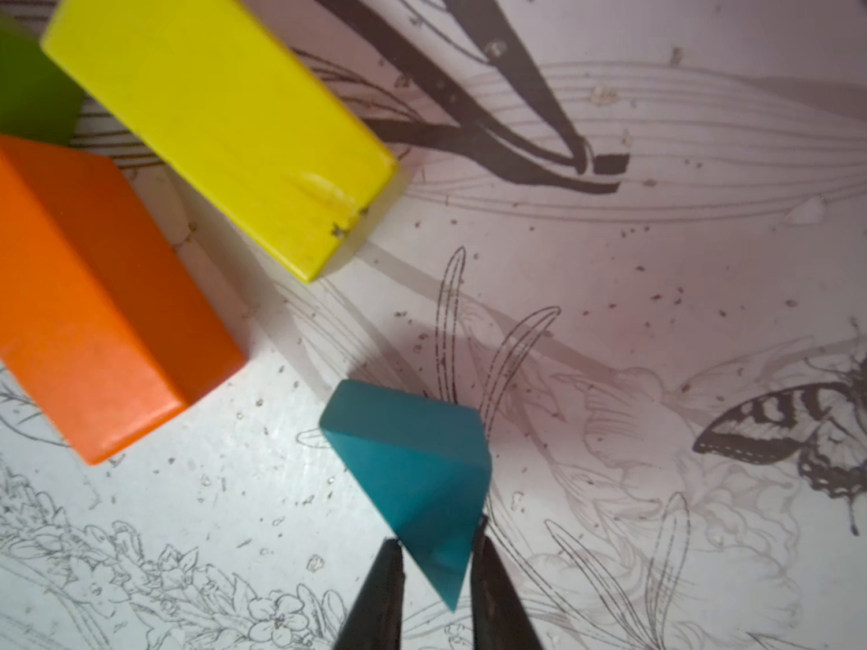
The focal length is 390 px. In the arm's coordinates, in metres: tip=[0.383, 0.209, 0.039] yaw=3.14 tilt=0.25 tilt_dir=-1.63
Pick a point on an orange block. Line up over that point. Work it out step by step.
Orange block: pixel (27, 227)
Where the gripper would land: (437, 561)
Error right in the image ~ -0.082 m
Error up in the image ~ 0.073 m
Image right, in the arm's axes = (cos(yaw), sin(yaw)) = (cos(3.14), sin(3.14)) = (-1.000, 0.002)
Image up, in the arm's axes = (-sin(yaw), cos(yaw)) = (-0.002, -1.000)
Move = error right * image right + error up * image up = -0.082 * (-1.000, 0.002) + 0.073 * (-0.002, -1.000) = (0.082, -0.073) m
Target = tip + move = (0.383, 0.209) + (0.082, -0.073) = (0.465, 0.136) m
Distance to move = sqrt(0.082**2 + (-0.073)**2) = 0.110 m
Lined up already (within 0.02 m)? 0.110 >= 0.02, so no
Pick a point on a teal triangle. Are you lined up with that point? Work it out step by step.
Teal triangle: pixel (408, 443)
Where the gripper would land: (437, 561)
Error right in the image ~ -0.007 m
Error up in the image ~ 0.029 m
Image right, in the arm's axes = (cos(yaw), sin(yaw)) = (cos(3.14), sin(3.14)) = (-1.000, 0.002)
Image up, in the arm's axes = (-sin(yaw), cos(yaw)) = (-0.002, -1.000)
Move = error right * image right + error up * image up = -0.007 * (-1.000, 0.002) + 0.029 * (-0.002, -1.000) = (0.007, -0.029) m
Target = tip + move = (0.383, 0.209) + (0.007, -0.029) = (0.390, 0.180) m
Distance to move = sqrt(0.007**2 + (-0.029)**2) = 0.030 m
Lined up (within 0.02 m)? 0.030 >= 0.02, so no
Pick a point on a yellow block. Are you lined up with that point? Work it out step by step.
Yellow block: pixel (185, 66)
Where the gripper would land: (437, 561)
Error right in the image ~ -0.047 m
Error up in the image ~ 0.100 m
Image right, in the arm's axes = (cos(yaw), sin(yaw)) = (cos(3.14), sin(3.14)) = (-1.000, 0.002)
Image up, in the arm's axes = (-sin(yaw), cos(yaw)) = (-0.002, -1.000)
Move = error right * image right + error up * image up = -0.047 * (-1.000, 0.002) + 0.100 * (-0.002, -1.000) = (0.047, -0.100) m
Target = tip + move = (0.383, 0.209) + (0.047, -0.100) = (0.430, 0.109) m
Distance to move = sqrt(0.047**2 + (-0.100)**2) = 0.110 m
Lined up (within 0.02 m)? 0.110 >= 0.02, so no
